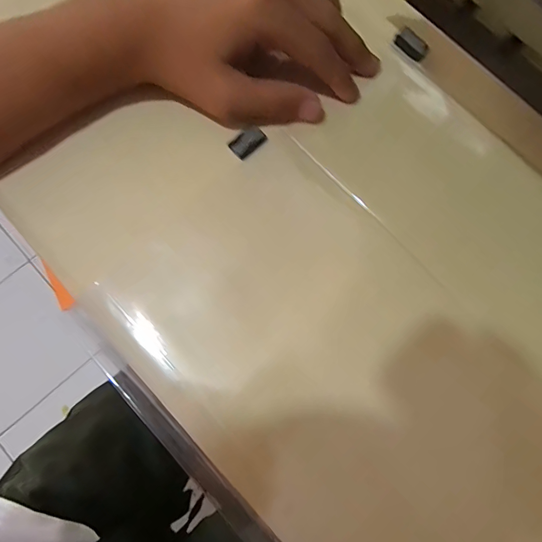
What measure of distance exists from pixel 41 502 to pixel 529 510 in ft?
1.455

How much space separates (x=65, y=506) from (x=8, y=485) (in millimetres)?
85

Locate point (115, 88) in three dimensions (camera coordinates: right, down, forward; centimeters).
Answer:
(-9.4, -11.0, 24.6)

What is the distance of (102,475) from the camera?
43.0cm

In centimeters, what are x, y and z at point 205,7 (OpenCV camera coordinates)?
(-3.4, -13.9, 21.4)

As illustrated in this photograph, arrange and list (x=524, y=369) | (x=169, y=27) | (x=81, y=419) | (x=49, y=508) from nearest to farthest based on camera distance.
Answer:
(x=169, y=27) < (x=524, y=369) < (x=49, y=508) < (x=81, y=419)

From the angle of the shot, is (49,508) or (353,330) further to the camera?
(49,508)

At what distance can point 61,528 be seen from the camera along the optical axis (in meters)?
0.406

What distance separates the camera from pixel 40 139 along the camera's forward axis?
0.818 ft

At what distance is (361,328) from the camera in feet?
0.987

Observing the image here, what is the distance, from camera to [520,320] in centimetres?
26.5

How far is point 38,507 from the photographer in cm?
42.2

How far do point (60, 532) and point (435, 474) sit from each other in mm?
368

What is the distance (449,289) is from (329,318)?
0.286 feet

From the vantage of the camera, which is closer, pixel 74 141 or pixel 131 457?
pixel 74 141

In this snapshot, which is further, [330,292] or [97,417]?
[97,417]

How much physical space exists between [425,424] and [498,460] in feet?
0.144

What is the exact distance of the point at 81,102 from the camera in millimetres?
244

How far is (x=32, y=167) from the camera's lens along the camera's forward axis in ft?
0.834

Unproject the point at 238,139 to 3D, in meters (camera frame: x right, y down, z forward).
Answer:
(-0.020, -0.082, 0.254)

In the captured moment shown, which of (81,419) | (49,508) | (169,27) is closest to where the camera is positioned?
(169,27)

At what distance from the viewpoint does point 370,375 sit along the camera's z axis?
0.970ft
